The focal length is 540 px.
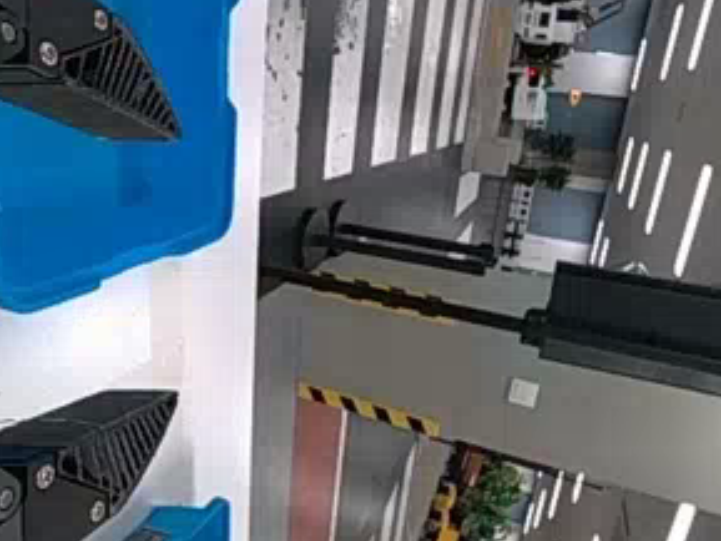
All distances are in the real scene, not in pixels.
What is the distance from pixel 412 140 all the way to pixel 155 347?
12.736 ft

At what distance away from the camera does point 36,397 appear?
1.402ft

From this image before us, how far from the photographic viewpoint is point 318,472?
3654mm

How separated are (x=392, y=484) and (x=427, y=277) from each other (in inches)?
169.23

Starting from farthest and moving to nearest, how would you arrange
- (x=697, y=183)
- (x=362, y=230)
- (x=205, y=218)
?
(x=697, y=183) > (x=362, y=230) > (x=205, y=218)

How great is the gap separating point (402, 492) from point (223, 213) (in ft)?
23.565

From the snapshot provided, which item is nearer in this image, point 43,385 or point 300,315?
point 43,385

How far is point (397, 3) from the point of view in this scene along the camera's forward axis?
10.628ft

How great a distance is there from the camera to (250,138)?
647 millimetres

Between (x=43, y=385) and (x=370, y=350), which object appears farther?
(x=370, y=350)

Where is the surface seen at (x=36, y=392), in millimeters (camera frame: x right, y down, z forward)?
(-257, 97, 426)

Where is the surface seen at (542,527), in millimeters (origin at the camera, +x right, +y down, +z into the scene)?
(3062, 4325, 9055)

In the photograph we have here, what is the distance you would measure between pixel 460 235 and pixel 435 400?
5.086m

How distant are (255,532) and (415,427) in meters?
1.033

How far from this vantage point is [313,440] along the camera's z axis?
11.295ft

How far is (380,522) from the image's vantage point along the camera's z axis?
6.052 metres

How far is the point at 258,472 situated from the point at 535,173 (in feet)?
31.799

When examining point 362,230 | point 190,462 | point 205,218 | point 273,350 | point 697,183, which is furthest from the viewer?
point 697,183

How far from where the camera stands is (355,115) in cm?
301.1

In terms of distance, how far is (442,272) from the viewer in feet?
9.615

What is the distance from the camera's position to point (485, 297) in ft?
8.871

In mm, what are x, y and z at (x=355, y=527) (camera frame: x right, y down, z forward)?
(-44, 2362, 4964)

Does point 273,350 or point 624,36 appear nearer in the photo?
point 273,350
